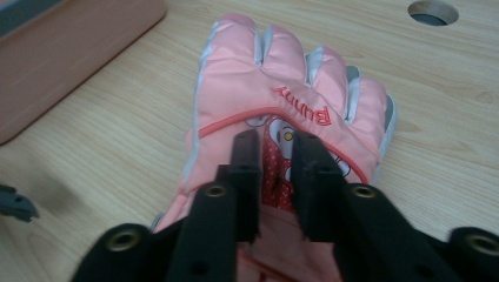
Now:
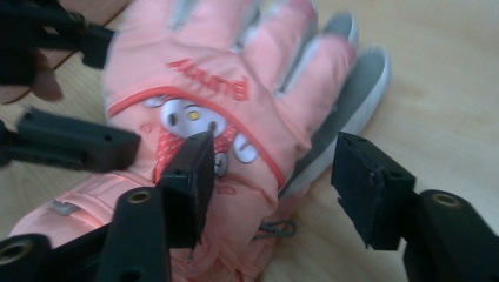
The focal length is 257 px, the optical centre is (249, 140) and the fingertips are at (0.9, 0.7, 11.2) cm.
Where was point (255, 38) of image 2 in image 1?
[318, 77]
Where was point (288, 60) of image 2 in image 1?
[346, 95]
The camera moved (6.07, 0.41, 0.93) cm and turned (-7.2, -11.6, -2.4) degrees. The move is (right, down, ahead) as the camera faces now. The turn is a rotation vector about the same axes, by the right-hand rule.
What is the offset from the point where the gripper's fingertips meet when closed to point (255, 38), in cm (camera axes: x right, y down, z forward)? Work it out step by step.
Match in image 1: (318, 77)
Lens distortion: small
Without the rotation = (318, 77) rotated by (7.2, 11.6, 2.4) degrees = (386, 39)
Parallax in x = 386 − 255 = 131 px
Pixels from centre = 386 − 249 = 137 px
Depth = (focal length × move right − pixels from centre × move ahead) / parallax = (257 × 6.07 − 137 × 0.93) / 131 = (1559.99 − 127.41) / 131 = 1432.58 / 131 = 10.9 cm
Right of the camera = (x − centre x) × depth / focal length = (255 − 249) × 10.9 / 257 = 0.3 cm
Down from the camera = (y − centre y) × depth / focal length = (38 − 140) × 10.9 / 257 = -4.3 cm
Offset = (right, down, depth) − fingertips = (0.3, -4.3, 10.9) − (0.9, 0.7, 11.2) = (-0.6, -5.0, -0.3) cm
Between the fingers? no
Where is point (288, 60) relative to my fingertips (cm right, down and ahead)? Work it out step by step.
Match in image 1: (346, 95)
Lens distortion: small
Without the rotation = (346, 95) rotated by (7.2, 11.6, 2.4) degrees = (419, 60)
Parallax in x = 419 − 288 = 131 px
Pixels from centre = 419 − 249 = 170 px
Depth = (focal length × move right − pixels from centre × move ahead) / parallax = (257 × 6.07 − 170 × 0.93) / 131 = (1559.99 − 158.1) / 131 = 1401.89 / 131 = 10.7 cm
Right of the camera = (x − centre x) × depth / focal length = (288 − 249) × 10.7 / 257 = 1.6 cm
Down from the camera = (y − centre y) × depth / focal length = (60 − 140) × 10.7 / 257 = -3.3 cm
Offset = (right, down, depth) − fingertips = (1.6, -3.3, 10.7) − (0.9, 0.7, 11.2) = (0.7, -4.0, -0.5) cm
Between the fingers? no
